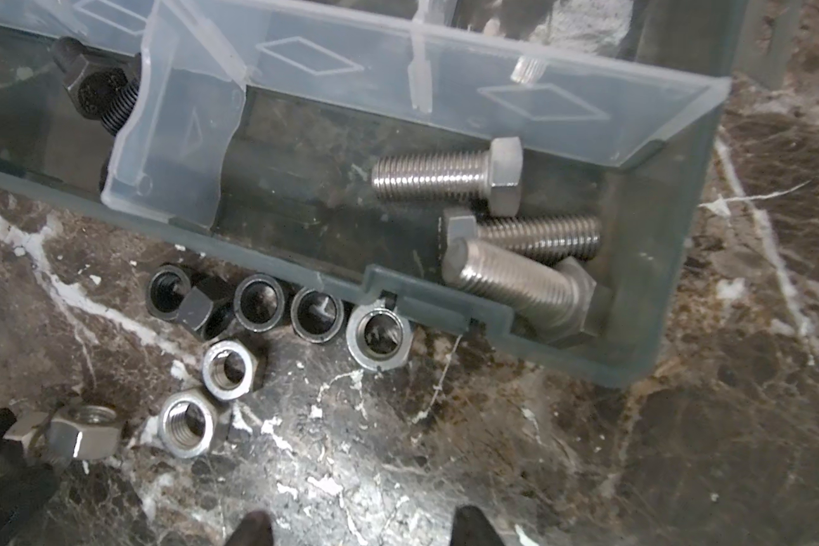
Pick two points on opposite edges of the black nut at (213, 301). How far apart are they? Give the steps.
True size ≈ 2.1 cm
Edges: (191, 332), (227, 283)
Size in the image = √((227 - 191)² + (332 - 283)²) = 61 px
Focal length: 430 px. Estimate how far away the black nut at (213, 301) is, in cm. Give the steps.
Depth = focal length × true size / size in the image = 430 × 2.1 / 61 = 14.8 cm
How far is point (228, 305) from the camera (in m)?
0.163
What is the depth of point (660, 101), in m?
0.104
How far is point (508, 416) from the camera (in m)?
0.152
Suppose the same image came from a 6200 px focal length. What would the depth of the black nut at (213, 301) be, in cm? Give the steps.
Depth = focal length × true size / size in the image = 6200 × 2.1 / 61 = 213.4 cm
